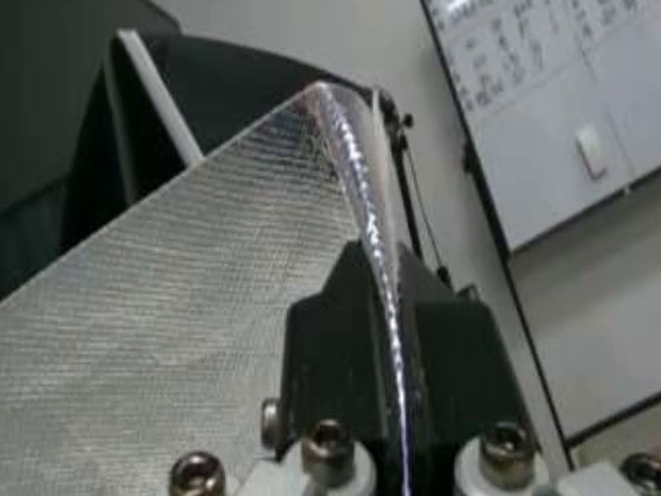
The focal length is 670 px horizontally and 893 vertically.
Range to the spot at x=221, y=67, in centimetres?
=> 126.1 centimetres
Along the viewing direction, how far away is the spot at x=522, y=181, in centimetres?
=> 232.0 centimetres
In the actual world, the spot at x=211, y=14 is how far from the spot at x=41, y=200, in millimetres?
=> 2097 millimetres
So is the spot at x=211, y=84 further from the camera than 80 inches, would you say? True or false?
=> False
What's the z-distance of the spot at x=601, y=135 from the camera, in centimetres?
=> 227.0 centimetres
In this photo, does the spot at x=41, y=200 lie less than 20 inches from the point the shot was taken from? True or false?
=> False
